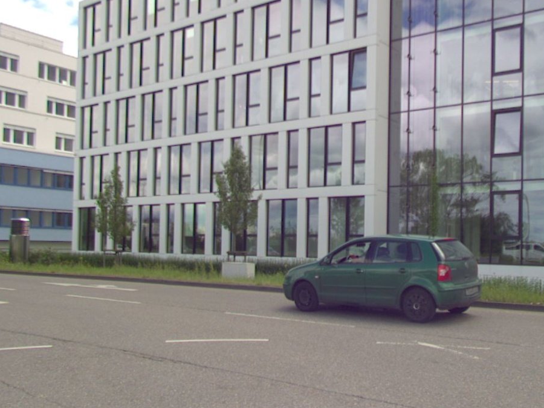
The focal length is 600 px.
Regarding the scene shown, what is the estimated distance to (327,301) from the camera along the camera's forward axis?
11.1 m

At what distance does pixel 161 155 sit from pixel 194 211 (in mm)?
4555

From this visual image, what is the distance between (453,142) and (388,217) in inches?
194

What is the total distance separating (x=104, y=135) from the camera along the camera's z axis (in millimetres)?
42494

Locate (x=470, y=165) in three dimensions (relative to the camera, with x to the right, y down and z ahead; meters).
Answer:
(10.36, -1.93, 30.88)

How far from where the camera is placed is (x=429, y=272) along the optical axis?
31.9ft

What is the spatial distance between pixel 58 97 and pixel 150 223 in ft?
96.4

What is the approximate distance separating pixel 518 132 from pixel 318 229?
439 inches

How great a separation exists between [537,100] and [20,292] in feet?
68.3

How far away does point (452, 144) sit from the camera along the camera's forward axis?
1162 inches

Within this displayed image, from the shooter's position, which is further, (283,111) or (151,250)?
(151,250)

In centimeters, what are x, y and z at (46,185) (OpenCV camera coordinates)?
(-2150, -170, 5922)

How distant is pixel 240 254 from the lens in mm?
27557

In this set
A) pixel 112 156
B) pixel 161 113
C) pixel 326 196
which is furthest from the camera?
pixel 112 156

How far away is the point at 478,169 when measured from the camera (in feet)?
102

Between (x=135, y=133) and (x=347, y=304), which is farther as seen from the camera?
(x=135, y=133)

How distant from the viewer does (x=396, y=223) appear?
97.6 feet

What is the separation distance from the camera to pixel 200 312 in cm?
1183

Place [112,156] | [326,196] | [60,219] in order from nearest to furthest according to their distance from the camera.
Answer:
[326,196]
[112,156]
[60,219]

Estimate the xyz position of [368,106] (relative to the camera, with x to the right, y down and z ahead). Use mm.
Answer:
(4613, -4496, 28621)

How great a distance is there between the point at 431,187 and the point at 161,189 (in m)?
17.6

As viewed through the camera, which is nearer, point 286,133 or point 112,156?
point 286,133

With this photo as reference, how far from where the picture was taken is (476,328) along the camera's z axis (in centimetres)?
916
